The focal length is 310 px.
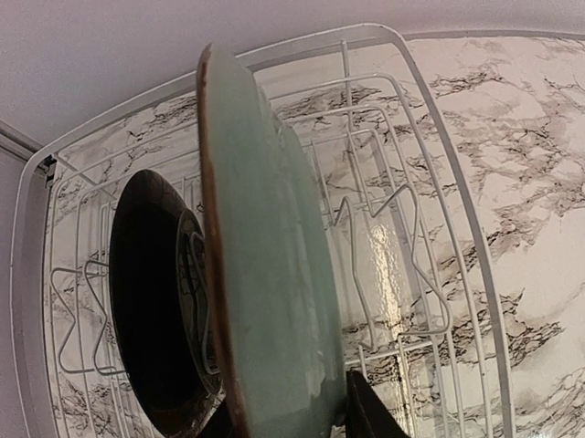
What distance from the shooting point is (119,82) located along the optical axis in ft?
1.01

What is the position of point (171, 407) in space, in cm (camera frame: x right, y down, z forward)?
(-5.1, 7.3, 10.2)

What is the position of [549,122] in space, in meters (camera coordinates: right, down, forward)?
(0.257, -0.105, 0.231)

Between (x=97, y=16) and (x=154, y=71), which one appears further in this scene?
(x=154, y=71)

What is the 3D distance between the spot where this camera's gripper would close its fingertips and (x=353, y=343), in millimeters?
138

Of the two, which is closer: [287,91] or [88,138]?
[287,91]

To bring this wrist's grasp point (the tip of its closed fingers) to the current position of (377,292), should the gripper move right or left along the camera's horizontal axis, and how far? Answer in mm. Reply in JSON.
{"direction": "right", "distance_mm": 60}

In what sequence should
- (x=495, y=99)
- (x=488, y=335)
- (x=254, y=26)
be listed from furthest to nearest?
(x=254, y=26) > (x=495, y=99) > (x=488, y=335)

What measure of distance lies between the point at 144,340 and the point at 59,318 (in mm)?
297

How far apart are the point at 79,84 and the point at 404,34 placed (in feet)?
1.29

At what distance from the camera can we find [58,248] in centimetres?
30.4

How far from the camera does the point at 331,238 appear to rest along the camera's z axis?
0.802ft

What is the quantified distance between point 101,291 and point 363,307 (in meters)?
0.26

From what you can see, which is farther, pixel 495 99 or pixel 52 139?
pixel 52 139

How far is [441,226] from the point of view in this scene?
23.0cm

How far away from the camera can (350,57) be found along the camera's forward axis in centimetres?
29.1

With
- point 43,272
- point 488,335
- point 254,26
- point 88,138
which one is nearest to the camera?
point 488,335

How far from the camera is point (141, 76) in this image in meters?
0.31

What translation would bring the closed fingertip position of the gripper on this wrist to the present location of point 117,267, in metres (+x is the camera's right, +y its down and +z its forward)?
(-0.066, -0.038, 0.005)

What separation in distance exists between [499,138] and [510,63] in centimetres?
11.3

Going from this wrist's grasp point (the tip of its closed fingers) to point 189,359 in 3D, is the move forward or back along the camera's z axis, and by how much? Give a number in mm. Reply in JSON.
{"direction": "forward", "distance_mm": 24}

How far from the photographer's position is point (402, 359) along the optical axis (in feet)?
0.69

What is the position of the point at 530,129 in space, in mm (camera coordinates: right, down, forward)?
(228, -94, 234)

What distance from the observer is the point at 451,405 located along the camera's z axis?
0.19m

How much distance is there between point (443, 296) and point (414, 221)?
64mm

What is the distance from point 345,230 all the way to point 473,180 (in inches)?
4.76

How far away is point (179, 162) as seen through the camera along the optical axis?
0.966ft
